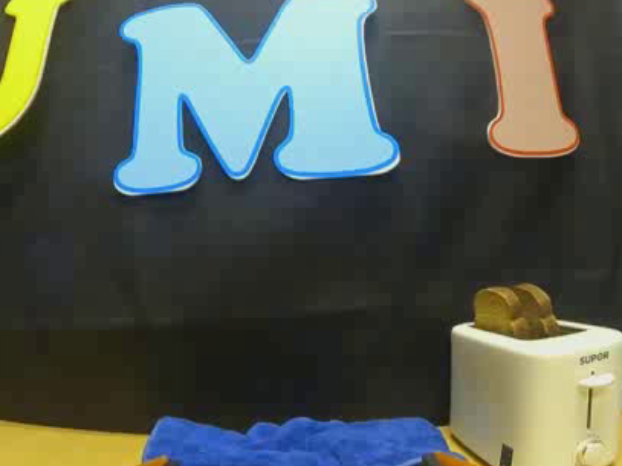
The distance from the camera to the spot at pixel <240, 193> is 58 cm.
Along the camera's viewing axis, the white toaster at <538, 401> is 36 cm out.
From the lens, the spot at pixel <104, 202> is about 57 cm away.
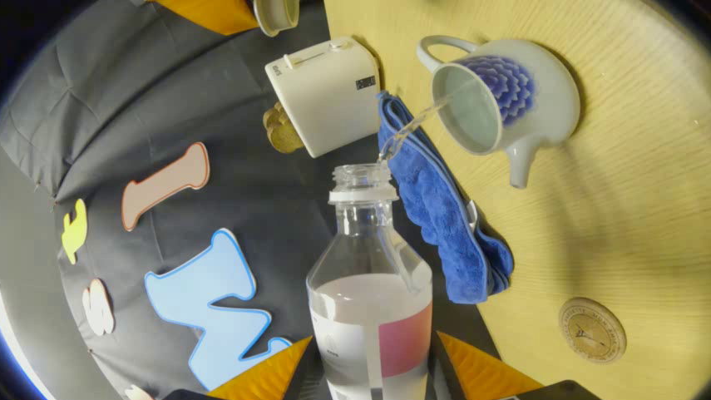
The distance from the camera to the spot at pixel <176, 240> is 48 cm.
Along the camera's viewing axis, the folded blue cloth at <446, 219> is 32 cm out.
From the lens, the white toaster at <326, 94> is about 37 cm away.
